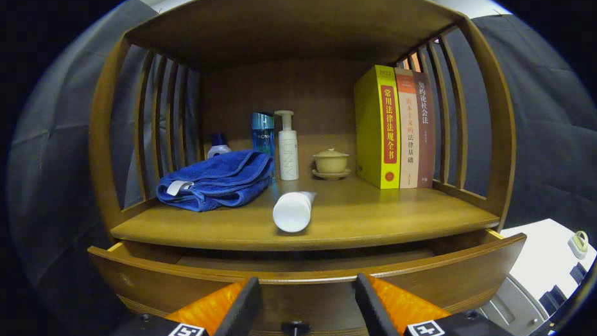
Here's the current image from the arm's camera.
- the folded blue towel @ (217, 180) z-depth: 29 centimetres.
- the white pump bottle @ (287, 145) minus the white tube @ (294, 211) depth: 28 centimetres.
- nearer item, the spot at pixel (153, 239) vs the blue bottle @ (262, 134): The spot at pixel (153, 239).
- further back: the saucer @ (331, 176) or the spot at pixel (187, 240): The saucer @ (331, 176).
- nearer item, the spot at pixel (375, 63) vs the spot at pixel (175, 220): The spot at pixel (175, 220).
